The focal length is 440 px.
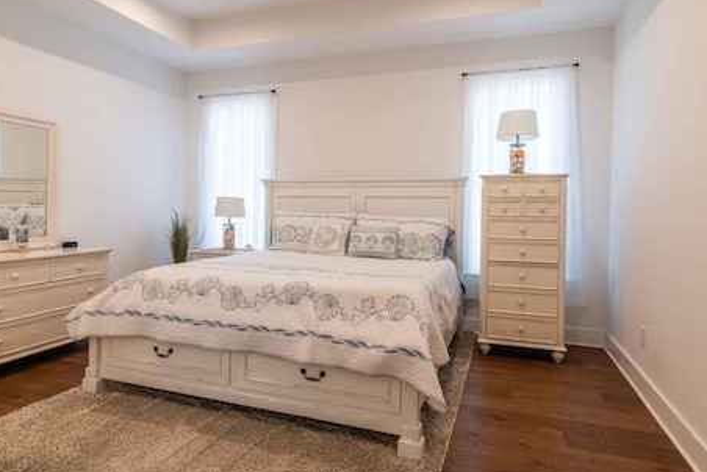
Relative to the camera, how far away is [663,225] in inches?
95.5

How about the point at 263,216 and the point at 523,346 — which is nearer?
the point at 523,346

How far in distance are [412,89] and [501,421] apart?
2.90 metres

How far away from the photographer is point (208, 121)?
480cm

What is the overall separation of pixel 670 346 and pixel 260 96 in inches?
158

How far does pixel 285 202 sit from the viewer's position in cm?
440

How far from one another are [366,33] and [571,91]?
1771 millimetres

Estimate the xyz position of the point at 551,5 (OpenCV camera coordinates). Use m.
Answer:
(1.46, -1.71, 3.20)

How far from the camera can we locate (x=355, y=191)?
417 cm

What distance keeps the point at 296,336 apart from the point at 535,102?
2.89 meters

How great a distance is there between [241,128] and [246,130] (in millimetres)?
62

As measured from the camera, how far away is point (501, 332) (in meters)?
3.37

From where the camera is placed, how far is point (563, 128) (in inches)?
144

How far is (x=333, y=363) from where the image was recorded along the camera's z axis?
81.4 inches

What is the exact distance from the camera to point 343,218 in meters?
3.88

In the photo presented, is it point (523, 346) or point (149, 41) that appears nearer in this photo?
point (523, 346)

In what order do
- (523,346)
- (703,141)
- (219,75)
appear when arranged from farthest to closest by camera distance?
(219,75)
(523,346)
(703,141)

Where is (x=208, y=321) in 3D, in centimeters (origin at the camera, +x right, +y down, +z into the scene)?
(-75, 43, 227)

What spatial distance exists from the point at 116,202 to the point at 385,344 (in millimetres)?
3305

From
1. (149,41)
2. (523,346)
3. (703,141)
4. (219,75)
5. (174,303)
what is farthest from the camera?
(219,75)

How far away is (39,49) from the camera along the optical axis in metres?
3.32

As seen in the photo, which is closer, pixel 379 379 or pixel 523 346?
pixel 379 379

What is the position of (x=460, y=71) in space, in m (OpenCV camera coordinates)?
(0.96, -1.49, 3.91)
